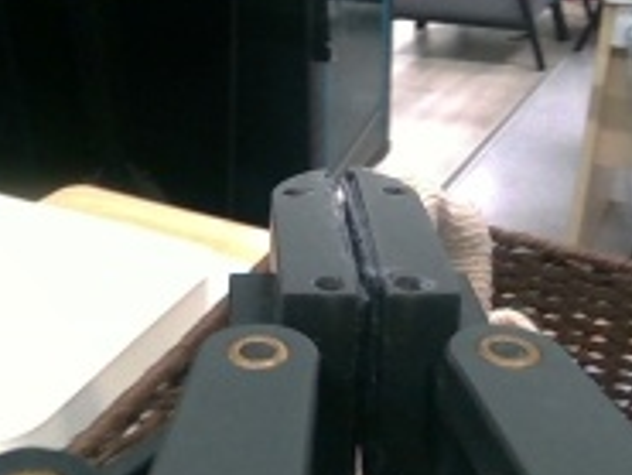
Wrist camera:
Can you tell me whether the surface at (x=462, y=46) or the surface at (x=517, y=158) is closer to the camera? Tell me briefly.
Closer: the surface at (x=517, y=158)

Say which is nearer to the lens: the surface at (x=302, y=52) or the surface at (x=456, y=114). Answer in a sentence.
The surface at (x=302, y=52) is closest.

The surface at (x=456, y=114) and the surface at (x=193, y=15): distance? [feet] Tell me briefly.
5.0 ft or so.

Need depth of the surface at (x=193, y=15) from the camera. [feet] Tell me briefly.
Close to 5.0 ft.

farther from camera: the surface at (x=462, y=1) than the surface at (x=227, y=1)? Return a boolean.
true

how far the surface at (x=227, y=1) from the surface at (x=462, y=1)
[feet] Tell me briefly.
Estimated: 6.6 ft.

